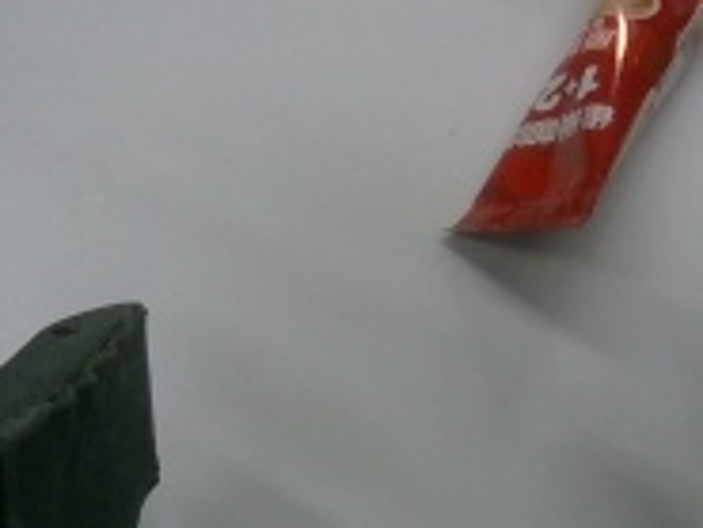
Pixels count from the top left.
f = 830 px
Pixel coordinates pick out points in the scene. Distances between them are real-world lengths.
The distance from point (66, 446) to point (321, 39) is 11.2 cm.
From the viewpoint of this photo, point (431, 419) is 12.3 cm away.
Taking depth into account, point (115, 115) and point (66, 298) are 3.9 cm apart.
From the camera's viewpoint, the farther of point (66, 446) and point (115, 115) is point (115, 115).
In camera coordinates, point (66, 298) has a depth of 13.4 cm.
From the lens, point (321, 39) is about 16.5 cm away.
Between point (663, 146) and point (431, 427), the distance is 7.1 cm.
